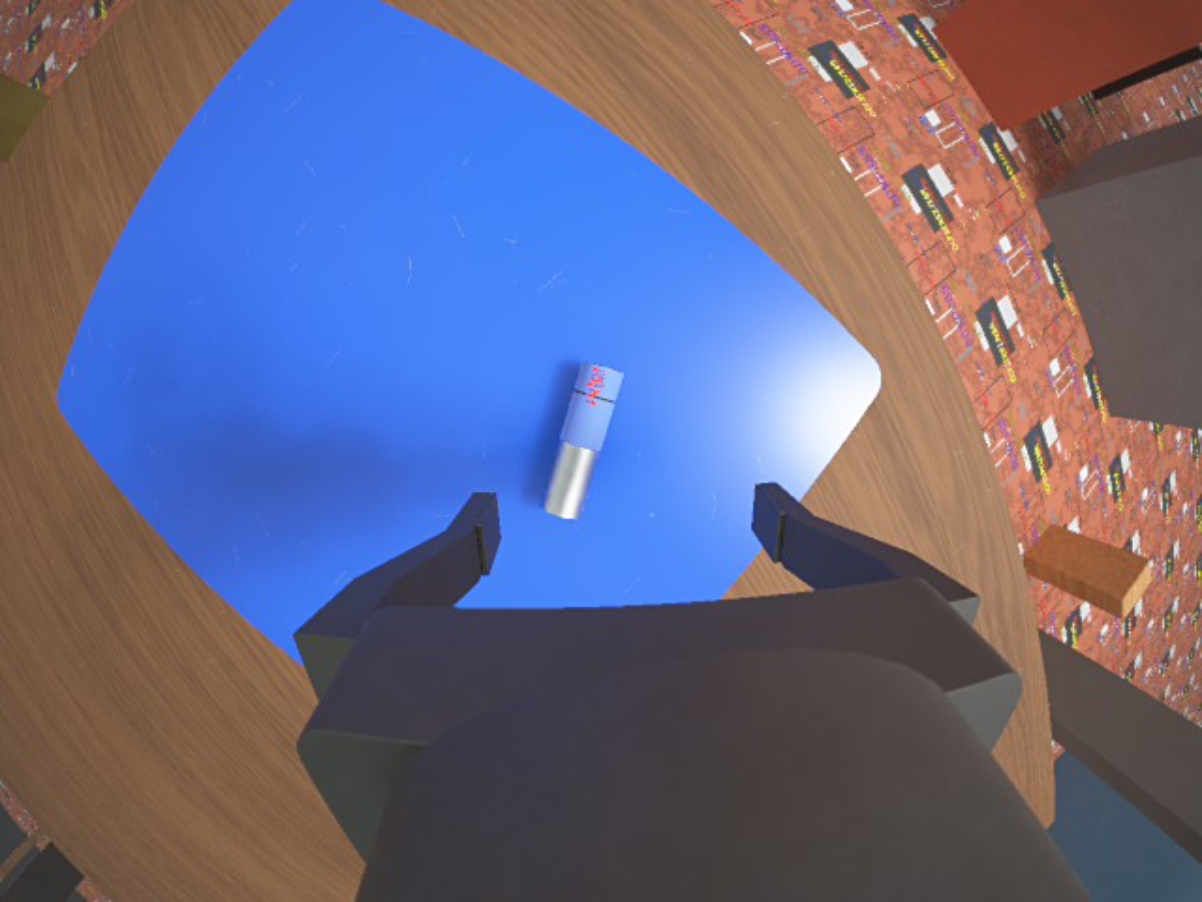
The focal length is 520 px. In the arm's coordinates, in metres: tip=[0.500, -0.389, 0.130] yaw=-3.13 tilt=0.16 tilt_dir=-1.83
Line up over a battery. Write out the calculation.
Battery: pixel (581, 440)
Where the gripper would land: (609, 469)
Gap right in the image ≈ -0.013 m
Gap up in the image ≈ 0.016 m
Image right, in the arm's axes = (cos(yaw), sin(yaw)) = (cos(-3.13), sin(-3.13)) = (-1.000, -0.012)
Image up, in the arm's axes = (-sin(yaw), cos(yaw)) = (0.012, -1.000)
Move = gap right × image right + gap up × image up = -0.013 × (-1.000, -0.012) + 0.016 × (0.012, -1.000) = (0.013, -0.016) m
Goal = tip + move = (0.500, -0.389) + (0.013, -0.016) = (0.513, -0.405) m
Distance to move = √(0.013² + (-0.016)²) = 0.021 m
Lined up to begin with (within 0.02 m)? 0.021 ≥ 0.02, so no
